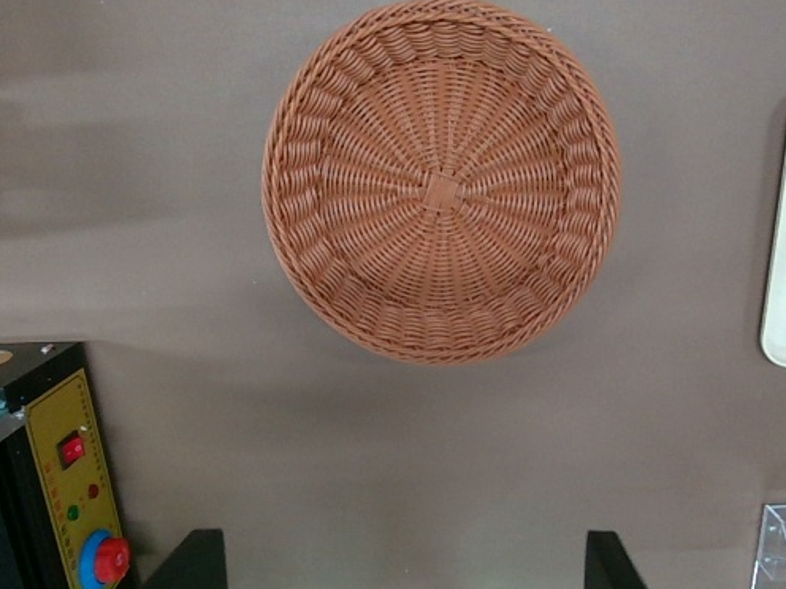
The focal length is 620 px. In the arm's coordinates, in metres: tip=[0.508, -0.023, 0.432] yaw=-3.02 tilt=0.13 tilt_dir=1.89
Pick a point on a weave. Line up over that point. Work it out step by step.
Weave: pixel (441, 176)
Going straight down, the gripper lands at: (427, 267)
Offset right in the picture ~ 0.015 m
Offset up in the picture ~ 0.081 m
Picture right, in the arm's axes = (cos(yaw), sin(yaw)) = (cos(-3.02), sin(-3.02)) = (-0.993, -0.121)
Picture up, in the arm's axes = (-sin(yaw), cos(yaw)) = (0.121, -0.993)
Move = offset right * picture right + offset up * picture up = 0.015 * (-0.993, -0.121) + 0.081 * (0.121, -0.993) = (-0.005, -0.082) m
New position = tip + move = (0.508, -0.023) + (-0.005, -0.082) = (0.503, -0.105) m
Length of the move = sqrt((-0.005)**2 + (-0.082)**2) = 0.082 m
Lined up already (within 0.02 m)? 0.082 >= 0.02, so no
